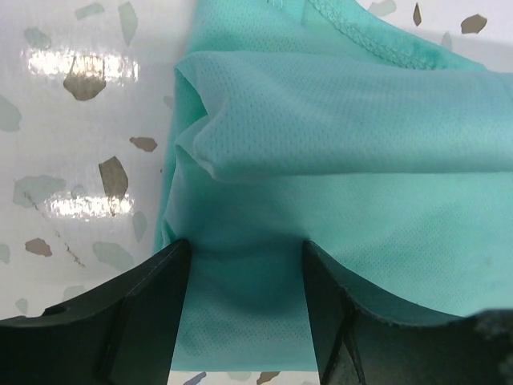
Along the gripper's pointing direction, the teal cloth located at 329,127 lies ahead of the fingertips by 12 mm.
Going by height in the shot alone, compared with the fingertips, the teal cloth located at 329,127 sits higher.
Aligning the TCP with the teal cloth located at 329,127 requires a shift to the right.
